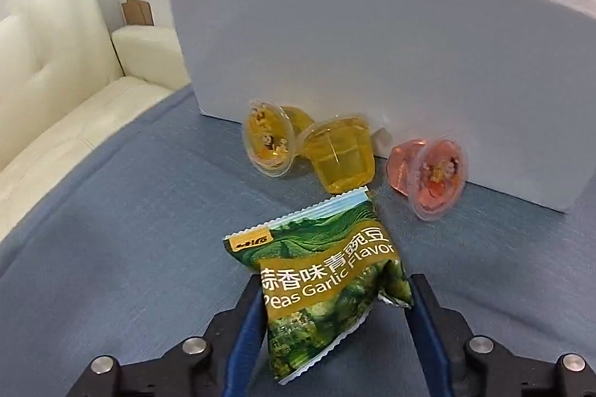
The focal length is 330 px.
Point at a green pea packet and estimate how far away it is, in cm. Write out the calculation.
Pixel: (324, 262)
Endpoints: (266, 306), (398, 256)
Span in the image = sqrt((398 - 266)^2 + (306 - 256)^2) = 141 px
Physical span ≈ 4.9 cm
Distance = focal length * physical span / span in the image = 330 * 4.9 / 141 = 11.5 cm
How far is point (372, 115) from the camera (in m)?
0.186
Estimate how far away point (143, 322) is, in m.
0.137
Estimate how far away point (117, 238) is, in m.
0.171
